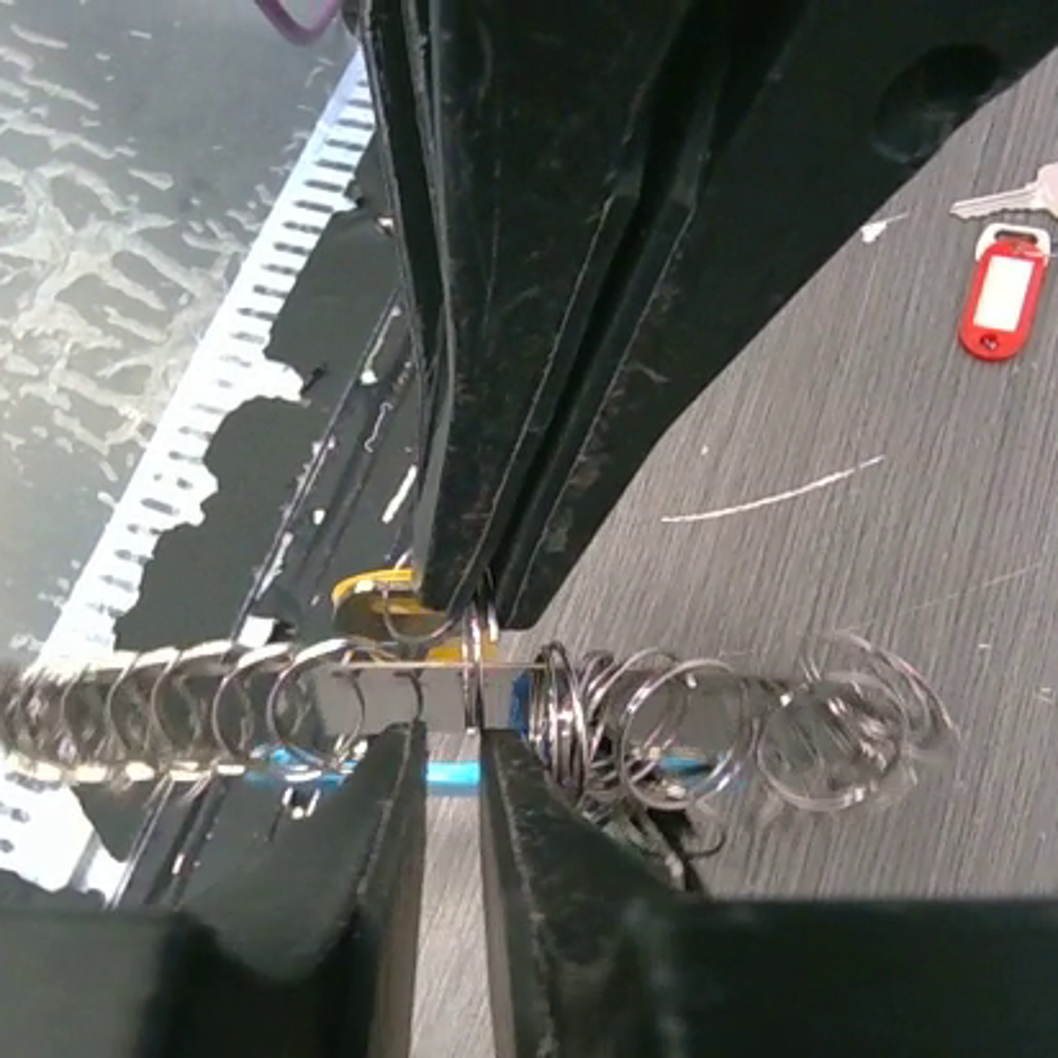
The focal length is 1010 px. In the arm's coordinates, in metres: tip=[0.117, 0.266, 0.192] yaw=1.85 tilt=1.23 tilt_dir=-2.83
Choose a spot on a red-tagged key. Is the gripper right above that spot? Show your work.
Red-tagged key: pixel (1013, 255)
Where the gripper would land: (451, 748)
Gap right in the image ~ 0.187 m
Gap up in the image ~ 0.218 m
Image right, in the arm's axes = (cos(yaw), sin(yaw)) = (cos(1.85), sin(1.85)) = (-0.276, 0.961)
Image up, in the arm's axes = (-sin(yaw), cos(yaw)) = (-0.961, -0.276)
Move = gap right * image right + gap up * image up = 0.187 * (-0.276, 0.961) + 0.218 * (-0.961, -0.276) = (-0.261, 0.120) m
Target = tip + move = (0.117, 0.266) + (-0.261, 0.120) = (-0.144, 0.386) m
Length of the move = sqrt((-0.261)**2 + 0.120**2) = 0.287 m
Lined up (within 0.02 m)? 0.287 >= 0.02, so no
